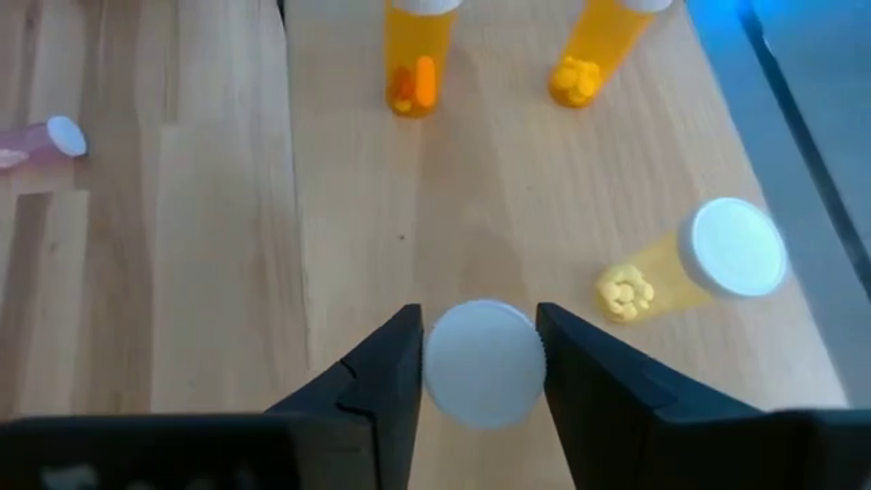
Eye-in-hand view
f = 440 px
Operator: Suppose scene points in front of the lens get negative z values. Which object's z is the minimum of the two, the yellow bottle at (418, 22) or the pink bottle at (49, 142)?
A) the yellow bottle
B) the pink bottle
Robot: B
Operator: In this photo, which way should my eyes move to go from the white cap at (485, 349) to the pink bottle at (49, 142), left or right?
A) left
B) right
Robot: A
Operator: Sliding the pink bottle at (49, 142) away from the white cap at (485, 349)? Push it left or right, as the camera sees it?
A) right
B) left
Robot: B
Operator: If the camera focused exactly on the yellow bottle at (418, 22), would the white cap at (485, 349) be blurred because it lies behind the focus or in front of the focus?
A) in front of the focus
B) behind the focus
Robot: A
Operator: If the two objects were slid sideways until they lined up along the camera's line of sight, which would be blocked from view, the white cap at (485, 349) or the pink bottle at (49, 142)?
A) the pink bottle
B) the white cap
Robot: A
